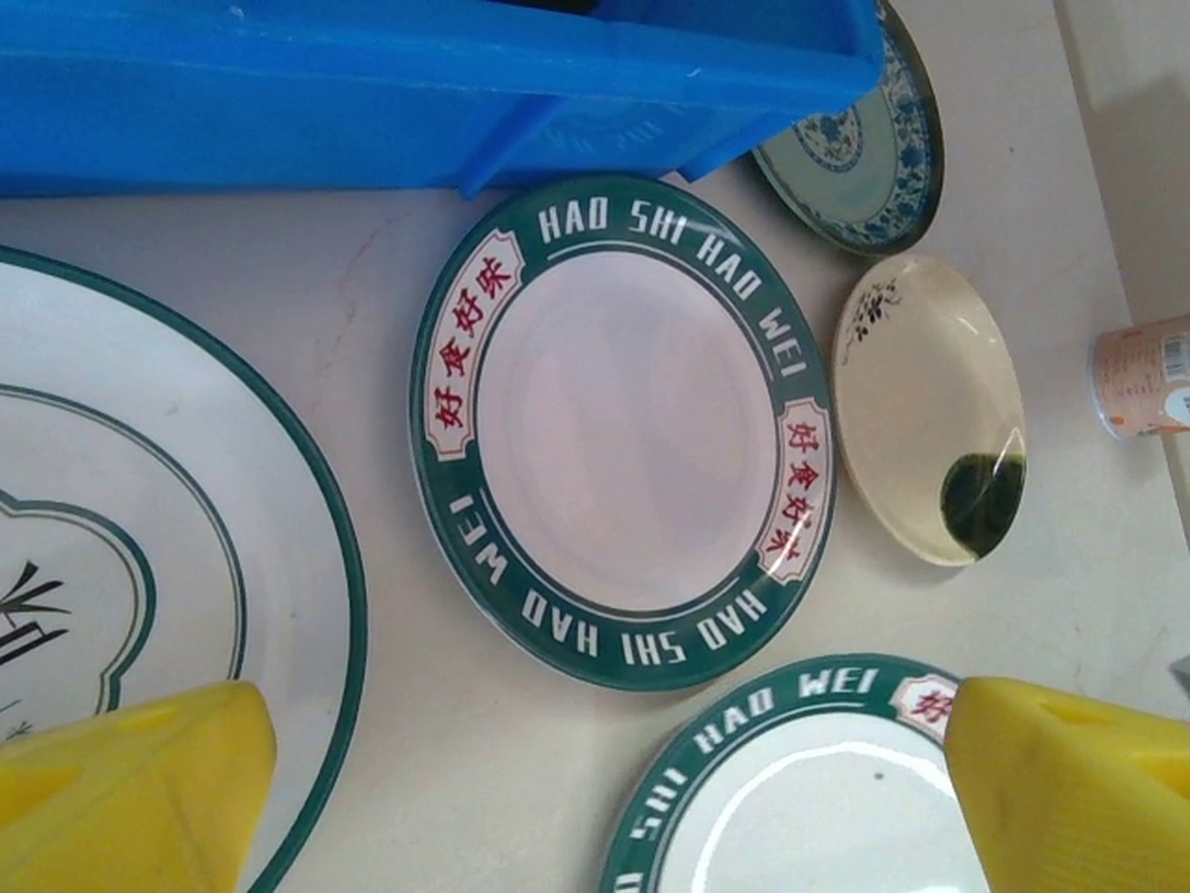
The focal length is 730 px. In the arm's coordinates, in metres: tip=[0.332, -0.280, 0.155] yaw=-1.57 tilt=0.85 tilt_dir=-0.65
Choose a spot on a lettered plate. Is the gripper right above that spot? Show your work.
Lettered plate: pixel (621, 404)
Going straight down, the gripper lands at: (355, 655)
Gap right in the image ≈ 0.095 m
Gap up in the image ≈ 0.082 m
Image right, in the arm's axes = (cos(yaw), sin(yaw)) = (cos(-1.57), sin(-1.57)) = (0.001, -1.000)
Image up, in the arm's axes = (-sin(yaw), cos(yaw)) = (1.000, 0.001)
Move = gap right × image right + gap up × image up = 0.095 × (0.001, -1.000) + 0.082 × (1.000, 0.001) = (0.082, -0.095) m
New position = tip + move = (0.332, -0.280) + (0.082, -0.095) = (0.414, -0.375) m
Length of the move = √(0.082² + (-0.095)²) = 0.125 m
Lined up (within 0.02 m)? 0.125 ≥ 0.02, so no
